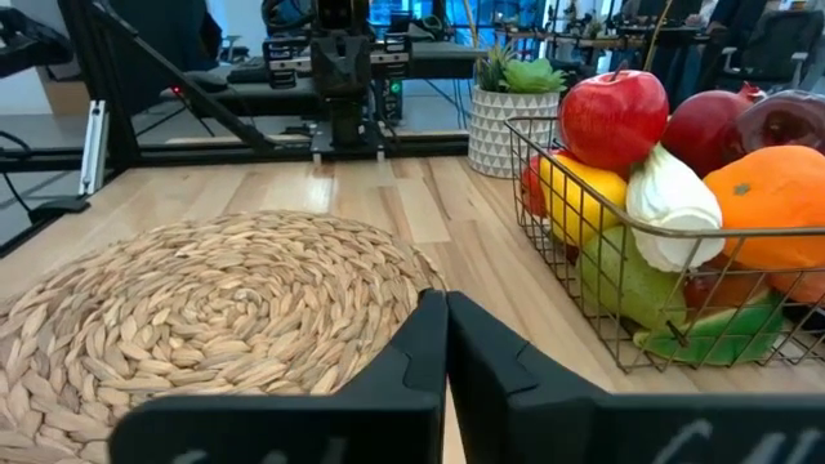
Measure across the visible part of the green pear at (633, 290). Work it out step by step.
Actual span ≈ 8.2 cm
Endpoints: (584, 245), (666, 321)
Apparent span = √((666 - 584)² + (321 - 245)²) = 112 px
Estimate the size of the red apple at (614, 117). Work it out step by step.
Actual span ≈ 7.9 cm
Endpoints: (614, 72), (614, 170)
Apparent span = 170 - 72 = 98 px
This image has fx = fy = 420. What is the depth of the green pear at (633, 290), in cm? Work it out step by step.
Distance = focal length · actual span / apparent span = 420 · 8.2 / 112 = 30.7 cm
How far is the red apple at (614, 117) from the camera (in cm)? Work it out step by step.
Distance = focal length · actual span / apparent span = 420 · 7.9 / 98 = 33.9 cm
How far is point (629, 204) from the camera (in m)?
0.284
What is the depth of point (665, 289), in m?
0.281
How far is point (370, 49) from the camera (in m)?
0.528
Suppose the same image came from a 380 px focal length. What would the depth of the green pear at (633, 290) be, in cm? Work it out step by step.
Distance = focal length · actual span / apparent span = 380 · 8.2 / 112 = 27.8 cm
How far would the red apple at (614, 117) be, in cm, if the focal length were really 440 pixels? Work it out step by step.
Distance = focal length · actual span / apparent span = 440 · 7.9 / 98 = 35.5 cm
